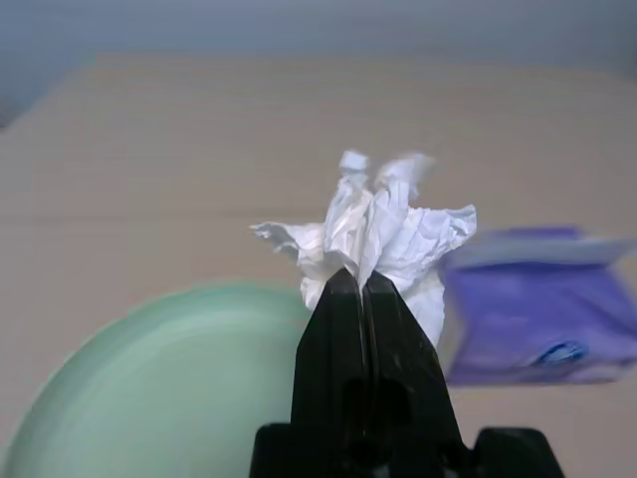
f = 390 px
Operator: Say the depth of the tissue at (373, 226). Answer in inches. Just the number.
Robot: 5.0
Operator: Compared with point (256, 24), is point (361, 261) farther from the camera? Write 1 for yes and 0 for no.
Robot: 0
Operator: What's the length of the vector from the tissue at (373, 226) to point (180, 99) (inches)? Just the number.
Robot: 24.2
